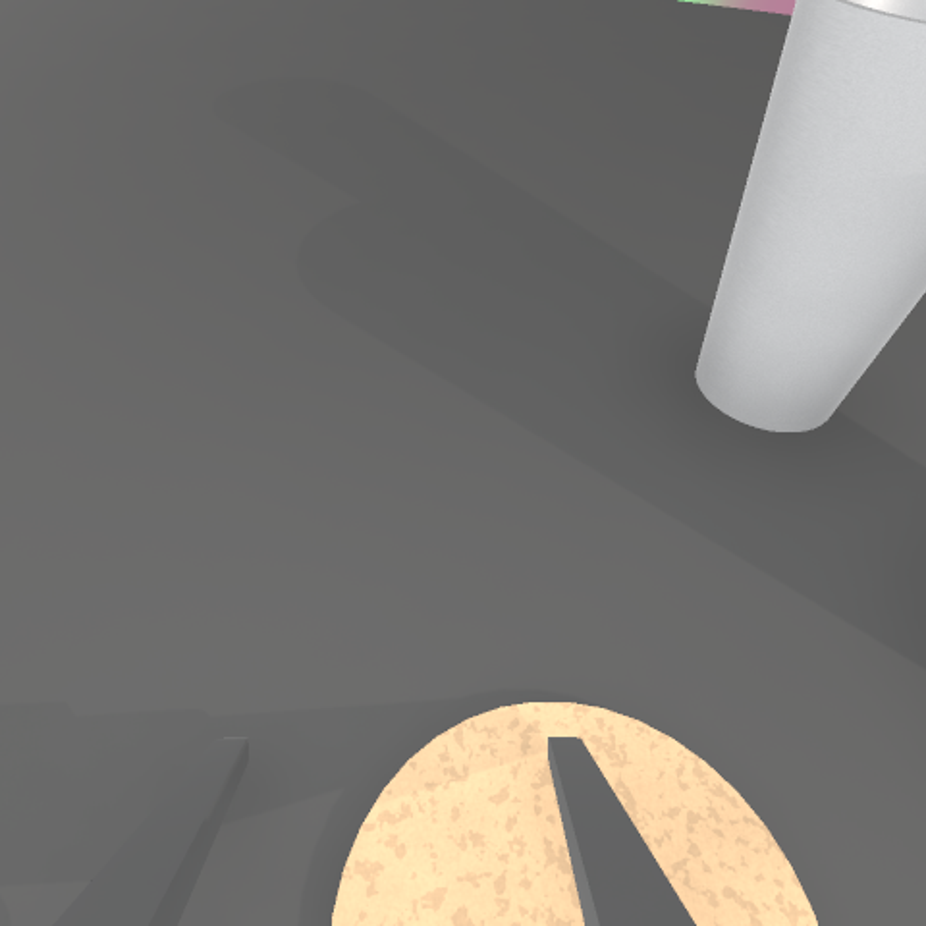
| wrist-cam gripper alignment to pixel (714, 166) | Right 15.6 centimetres; up 17.0 centimetres |
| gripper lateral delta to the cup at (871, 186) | Right 10.9 centimetres |
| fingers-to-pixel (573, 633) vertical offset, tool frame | Up 1.0 centimetres |
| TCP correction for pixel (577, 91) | Right 9.6 centimetres; up 23.7 centimetres |
